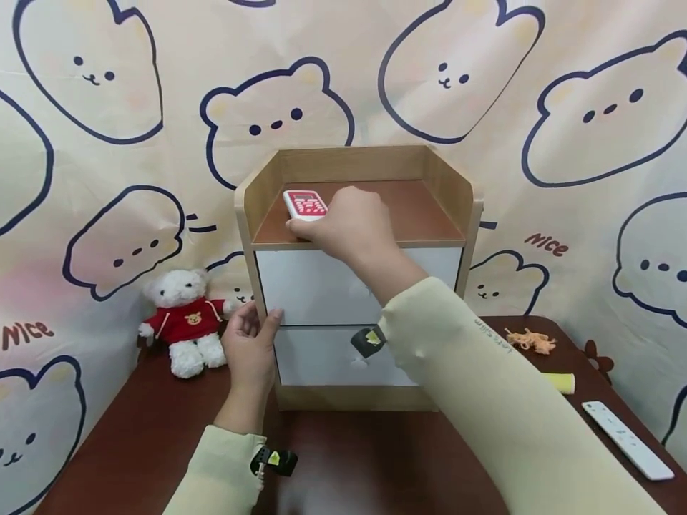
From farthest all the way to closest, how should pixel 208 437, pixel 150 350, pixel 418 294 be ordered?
1. pixel 150 350
2. pixel 208 437
3. pixel 418 294

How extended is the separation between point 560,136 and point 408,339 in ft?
1.856

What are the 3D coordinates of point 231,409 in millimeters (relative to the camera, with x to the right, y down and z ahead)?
(-144, 218, 436)

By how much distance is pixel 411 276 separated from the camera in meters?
0.338

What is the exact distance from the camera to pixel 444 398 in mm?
306

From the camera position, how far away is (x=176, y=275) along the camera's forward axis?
29.78 inches

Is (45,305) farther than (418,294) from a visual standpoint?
Yes

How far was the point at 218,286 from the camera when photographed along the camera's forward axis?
32.56 inches

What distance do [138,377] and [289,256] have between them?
1.686ft

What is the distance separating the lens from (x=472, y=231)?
435mm

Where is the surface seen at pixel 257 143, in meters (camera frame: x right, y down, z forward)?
(-0.163, -0.238, 0.639)

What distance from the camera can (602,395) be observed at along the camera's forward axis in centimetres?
66.6

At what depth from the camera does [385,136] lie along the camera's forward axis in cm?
65.8

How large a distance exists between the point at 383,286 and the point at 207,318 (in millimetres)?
574

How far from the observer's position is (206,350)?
73.6cm

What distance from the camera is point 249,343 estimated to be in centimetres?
46.4

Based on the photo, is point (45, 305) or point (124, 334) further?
point (124, 334)

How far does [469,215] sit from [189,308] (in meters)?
0.638

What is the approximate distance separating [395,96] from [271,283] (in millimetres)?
433

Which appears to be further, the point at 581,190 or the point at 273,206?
the point at 581,190

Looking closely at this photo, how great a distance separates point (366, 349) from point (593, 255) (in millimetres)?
662

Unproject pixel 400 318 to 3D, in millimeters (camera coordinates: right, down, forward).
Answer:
(51, 62, 311)

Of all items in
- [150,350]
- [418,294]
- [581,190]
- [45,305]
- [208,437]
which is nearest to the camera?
[418,294]
